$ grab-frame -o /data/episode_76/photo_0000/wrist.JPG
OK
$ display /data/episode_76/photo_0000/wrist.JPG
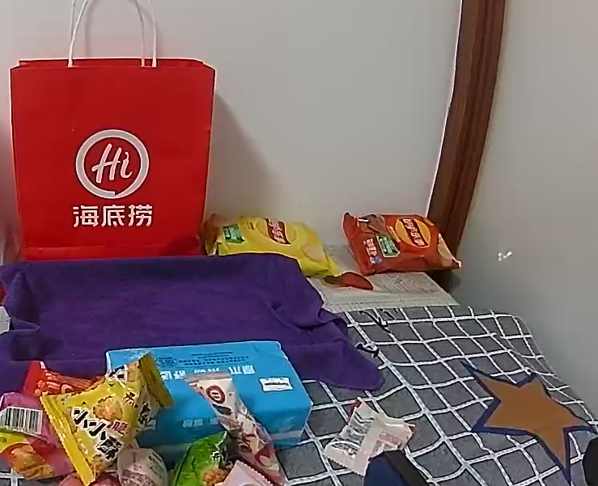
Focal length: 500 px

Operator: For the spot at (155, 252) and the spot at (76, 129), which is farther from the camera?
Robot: The spot at (155, 252) is deeper.
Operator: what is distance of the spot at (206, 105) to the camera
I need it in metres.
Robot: 0.547 m or so.
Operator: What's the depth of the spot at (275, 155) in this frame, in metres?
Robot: Approximately 0.747 m.
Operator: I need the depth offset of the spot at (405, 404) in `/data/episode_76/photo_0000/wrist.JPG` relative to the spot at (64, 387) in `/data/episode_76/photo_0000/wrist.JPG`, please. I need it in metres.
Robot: About 0.122 m further away.
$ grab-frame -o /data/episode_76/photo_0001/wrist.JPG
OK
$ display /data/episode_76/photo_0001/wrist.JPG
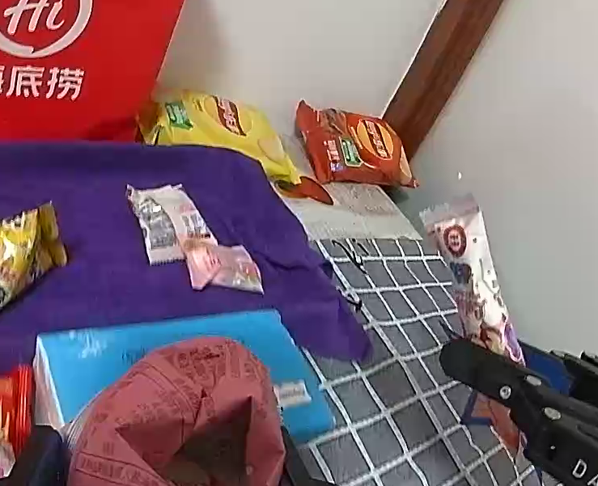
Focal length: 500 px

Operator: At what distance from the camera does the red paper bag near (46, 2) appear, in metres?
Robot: Roughly 0.302 m from the viewpoint.
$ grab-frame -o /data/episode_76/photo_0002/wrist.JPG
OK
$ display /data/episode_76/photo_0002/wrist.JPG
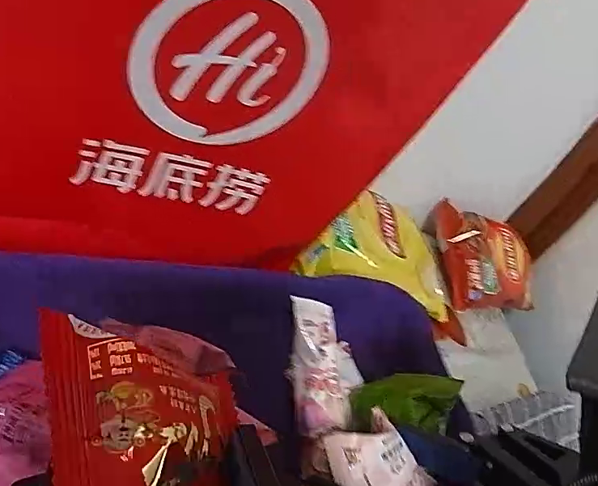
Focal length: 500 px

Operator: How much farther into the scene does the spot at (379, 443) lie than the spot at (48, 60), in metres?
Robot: 0.053 m farther.
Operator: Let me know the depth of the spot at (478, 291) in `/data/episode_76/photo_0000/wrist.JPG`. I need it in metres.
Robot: Its depth is about 0.853 m.
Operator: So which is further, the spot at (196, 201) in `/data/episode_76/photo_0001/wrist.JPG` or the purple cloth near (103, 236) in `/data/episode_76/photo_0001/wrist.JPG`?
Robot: The farther one is the spot at (196, 201) in `/data/episode_76/photo_0001/wrist.JPG`.
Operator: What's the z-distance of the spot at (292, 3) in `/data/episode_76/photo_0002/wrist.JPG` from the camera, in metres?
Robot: It's about 0.181 m away.
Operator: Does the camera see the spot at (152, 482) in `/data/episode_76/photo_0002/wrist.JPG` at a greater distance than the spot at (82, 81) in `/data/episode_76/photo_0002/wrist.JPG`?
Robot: no
